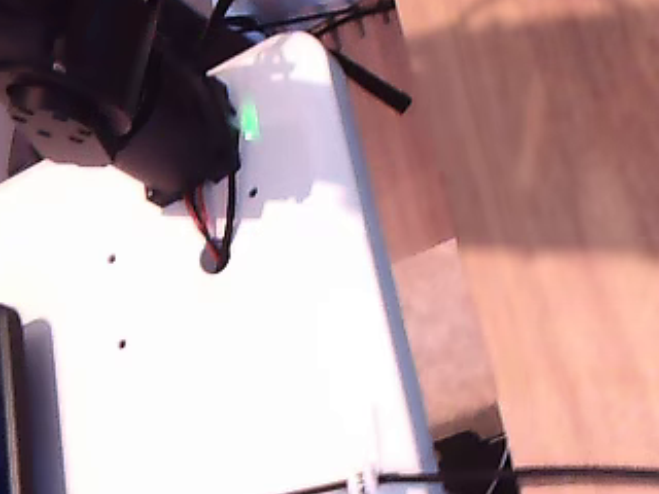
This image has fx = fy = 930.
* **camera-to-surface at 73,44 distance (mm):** 382
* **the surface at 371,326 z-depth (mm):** 431
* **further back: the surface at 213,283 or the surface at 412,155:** surface at 412,155
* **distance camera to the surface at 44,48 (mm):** 375
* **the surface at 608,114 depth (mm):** 407
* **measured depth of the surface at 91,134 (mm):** 427
